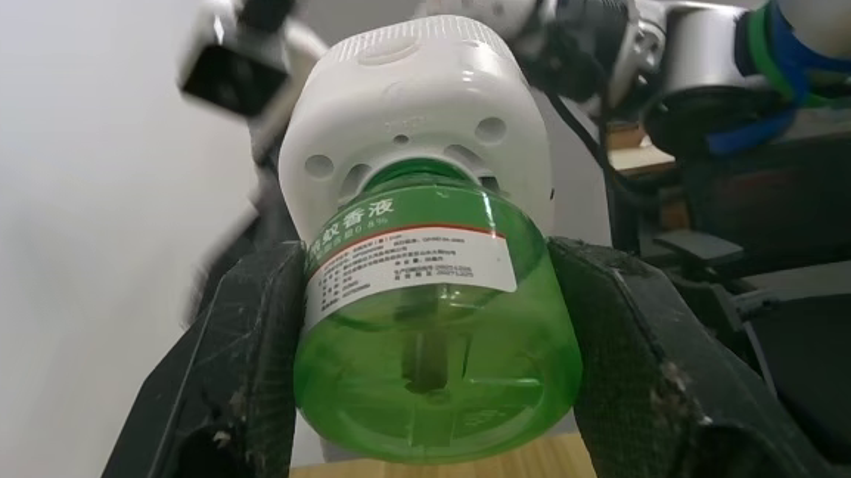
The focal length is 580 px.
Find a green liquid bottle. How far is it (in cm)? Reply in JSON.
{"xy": [462, 388], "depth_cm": 7.8}
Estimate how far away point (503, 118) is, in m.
0.097
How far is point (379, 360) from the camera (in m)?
0.075
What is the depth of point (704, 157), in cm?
32.4
